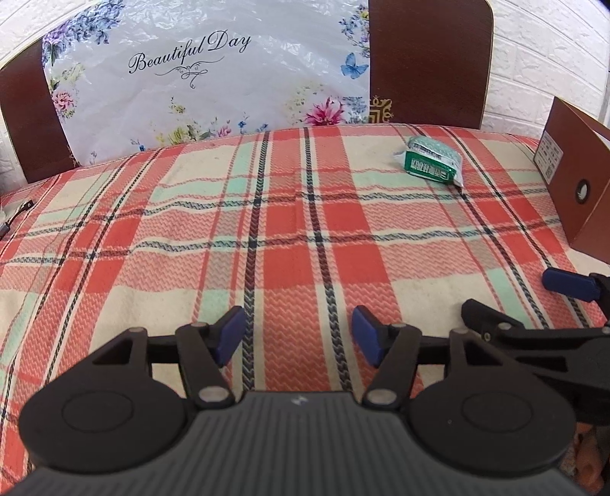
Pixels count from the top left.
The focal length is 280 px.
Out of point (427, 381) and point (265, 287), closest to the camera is point (427, 381).
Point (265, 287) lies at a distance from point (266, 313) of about 0.02 m.
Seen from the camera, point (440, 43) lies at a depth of 0.27 m.
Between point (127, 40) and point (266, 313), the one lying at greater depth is point (127, 40).
